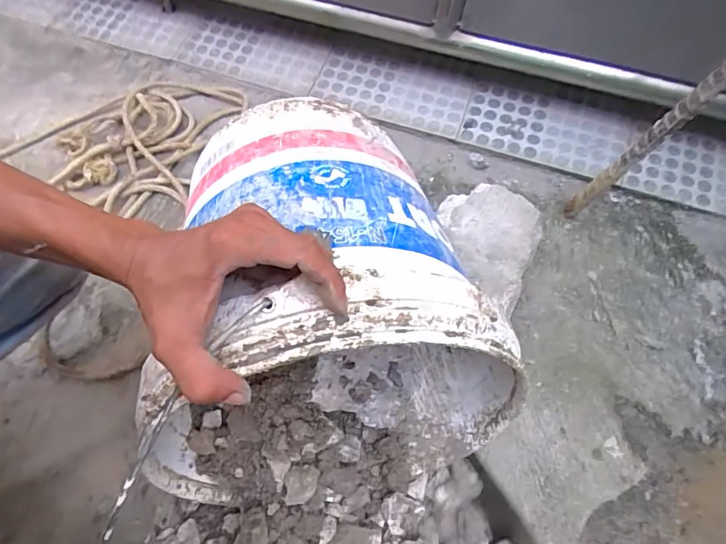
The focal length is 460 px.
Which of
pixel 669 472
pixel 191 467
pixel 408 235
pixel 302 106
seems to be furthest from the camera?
pixel 669 472

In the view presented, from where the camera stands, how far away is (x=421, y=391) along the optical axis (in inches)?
20.38

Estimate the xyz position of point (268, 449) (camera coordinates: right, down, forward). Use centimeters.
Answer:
(-8.7, 16.3, 42.4)

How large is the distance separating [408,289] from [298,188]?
0.452 feet

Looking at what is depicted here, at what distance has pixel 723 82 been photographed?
527 millimetres

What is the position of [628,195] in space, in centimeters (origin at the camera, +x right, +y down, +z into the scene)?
(45.3, -13.0, 78.6)

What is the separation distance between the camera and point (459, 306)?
30.7cm

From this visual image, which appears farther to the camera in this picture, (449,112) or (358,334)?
(449,112)

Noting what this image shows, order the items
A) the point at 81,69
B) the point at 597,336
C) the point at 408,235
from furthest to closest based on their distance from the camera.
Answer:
the point at 81,69, the point at 597,336, the point at 408,235

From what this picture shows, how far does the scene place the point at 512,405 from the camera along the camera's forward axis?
0.400 metres

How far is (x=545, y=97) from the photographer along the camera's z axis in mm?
849

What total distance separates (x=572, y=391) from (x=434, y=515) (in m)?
0.245

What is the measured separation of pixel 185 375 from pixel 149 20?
1031 millimetres

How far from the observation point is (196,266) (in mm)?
258

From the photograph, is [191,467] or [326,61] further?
[326,61]

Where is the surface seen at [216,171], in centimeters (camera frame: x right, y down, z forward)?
(-13.8, -9.4, 43.4)

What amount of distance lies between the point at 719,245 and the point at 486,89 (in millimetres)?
460

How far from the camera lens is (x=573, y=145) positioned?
2.670 ft

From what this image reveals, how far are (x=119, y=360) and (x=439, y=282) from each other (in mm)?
449

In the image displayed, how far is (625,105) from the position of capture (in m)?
0.813

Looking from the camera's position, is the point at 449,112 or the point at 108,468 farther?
the point at 449,112

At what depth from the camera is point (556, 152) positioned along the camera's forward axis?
0.808 meters

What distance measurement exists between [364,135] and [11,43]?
966mm
